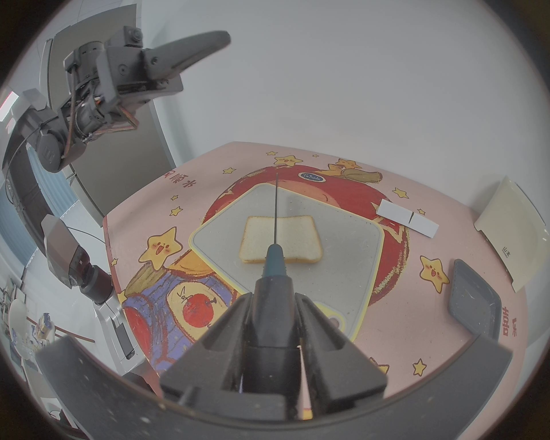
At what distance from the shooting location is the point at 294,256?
6.73 inches

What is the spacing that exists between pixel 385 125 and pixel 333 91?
156 millimetres

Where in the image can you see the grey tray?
[472, 298]

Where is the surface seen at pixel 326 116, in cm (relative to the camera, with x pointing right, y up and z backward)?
(14.3, 28.2, -34.0)

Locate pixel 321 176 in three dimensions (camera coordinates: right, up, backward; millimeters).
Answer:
(107, 98, -321)

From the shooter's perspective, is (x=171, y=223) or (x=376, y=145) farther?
(x=376, y=145)

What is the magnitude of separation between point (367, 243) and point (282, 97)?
44.9 centimetres

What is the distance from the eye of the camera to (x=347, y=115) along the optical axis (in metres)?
0.310

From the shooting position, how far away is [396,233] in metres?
0.195

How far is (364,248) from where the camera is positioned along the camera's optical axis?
7.09 inches

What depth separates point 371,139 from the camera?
314 millimetres

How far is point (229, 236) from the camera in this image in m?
0.209

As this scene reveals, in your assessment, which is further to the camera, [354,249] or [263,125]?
[263,125]

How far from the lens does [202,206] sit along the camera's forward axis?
268mm

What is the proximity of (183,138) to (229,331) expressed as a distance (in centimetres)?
105.2

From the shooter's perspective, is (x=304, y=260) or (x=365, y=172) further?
(x=365, y=172)

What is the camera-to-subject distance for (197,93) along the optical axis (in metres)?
0.495

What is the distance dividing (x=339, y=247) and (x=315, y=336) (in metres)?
0.148
